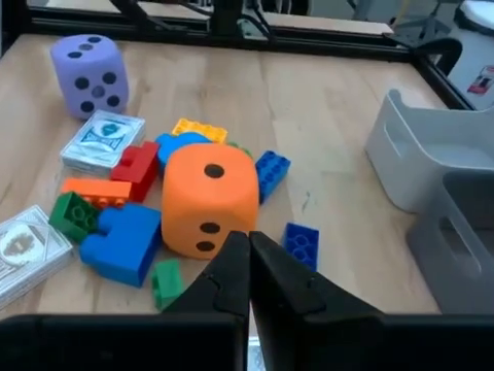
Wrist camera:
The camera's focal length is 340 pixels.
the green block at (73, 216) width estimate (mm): 41
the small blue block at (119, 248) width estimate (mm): 58
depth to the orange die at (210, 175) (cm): 28.3
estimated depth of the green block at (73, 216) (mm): 294
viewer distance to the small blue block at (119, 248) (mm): 281
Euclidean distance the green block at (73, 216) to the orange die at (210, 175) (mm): 126
